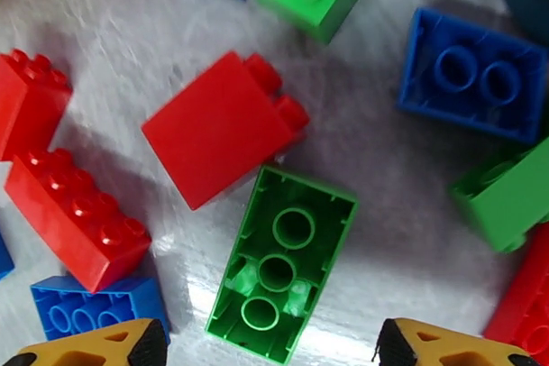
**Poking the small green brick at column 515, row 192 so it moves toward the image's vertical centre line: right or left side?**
right

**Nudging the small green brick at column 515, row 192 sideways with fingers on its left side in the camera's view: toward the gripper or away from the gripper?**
away from the gripper

